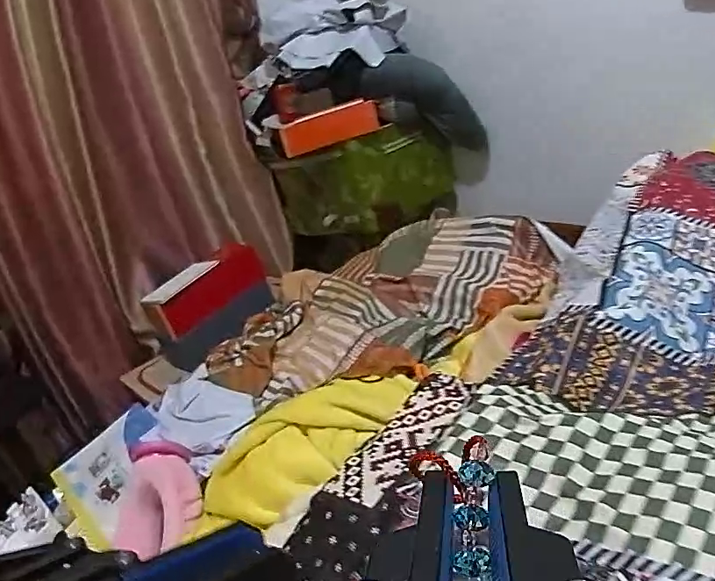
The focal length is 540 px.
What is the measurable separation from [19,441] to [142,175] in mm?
938

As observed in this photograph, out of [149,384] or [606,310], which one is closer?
[606,310]

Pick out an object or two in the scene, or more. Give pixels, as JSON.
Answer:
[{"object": "red cord", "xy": [429, 461]}]

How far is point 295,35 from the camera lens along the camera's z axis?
160.6cm

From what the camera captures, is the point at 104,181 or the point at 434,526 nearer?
the point at 434,526

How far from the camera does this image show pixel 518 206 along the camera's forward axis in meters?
1.757

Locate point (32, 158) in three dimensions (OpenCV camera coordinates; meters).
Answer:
(-1.012, -0.424, 1.416)

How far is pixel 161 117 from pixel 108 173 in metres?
0.251

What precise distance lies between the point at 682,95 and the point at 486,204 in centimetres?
80.1

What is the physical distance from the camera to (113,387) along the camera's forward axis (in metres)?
1.616

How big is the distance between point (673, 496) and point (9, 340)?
159.7cm

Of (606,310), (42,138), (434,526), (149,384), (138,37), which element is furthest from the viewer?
(138,37)

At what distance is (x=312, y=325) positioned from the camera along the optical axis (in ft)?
3.097

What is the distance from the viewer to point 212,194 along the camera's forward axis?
5.856 ft

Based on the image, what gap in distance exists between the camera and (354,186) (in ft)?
5.177

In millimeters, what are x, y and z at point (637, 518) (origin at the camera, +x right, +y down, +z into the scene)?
(162, 133, 268)

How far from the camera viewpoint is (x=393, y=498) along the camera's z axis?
36.4 cm

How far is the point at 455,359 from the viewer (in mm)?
687
